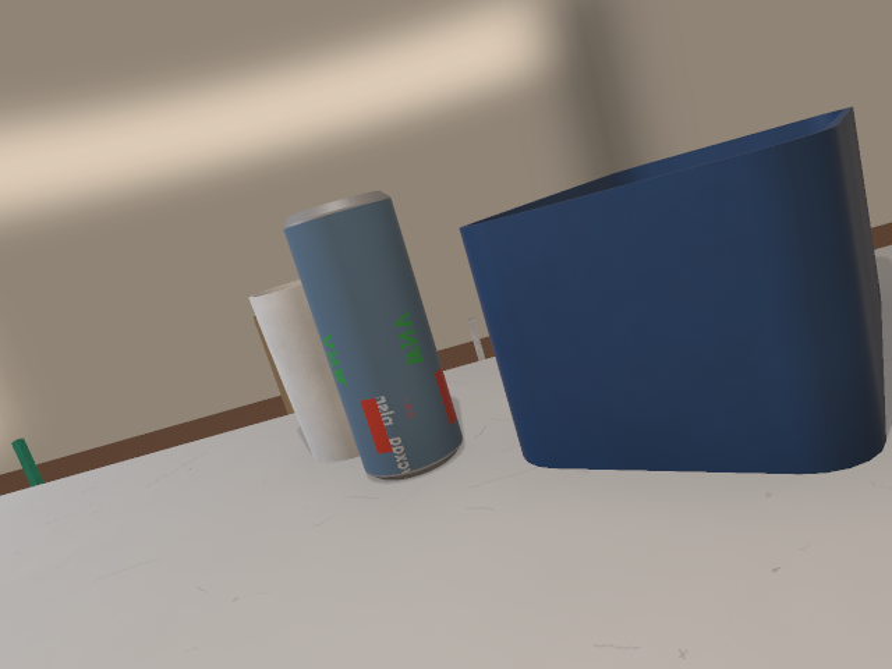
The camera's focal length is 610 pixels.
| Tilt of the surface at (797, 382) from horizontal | 90 deg |
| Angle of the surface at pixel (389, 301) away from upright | 0 deg |
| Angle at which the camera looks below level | 11 deg |
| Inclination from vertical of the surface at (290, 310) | 2 deg |
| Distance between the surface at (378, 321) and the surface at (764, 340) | 6.1 in |
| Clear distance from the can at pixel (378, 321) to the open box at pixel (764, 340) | 1.3 in |
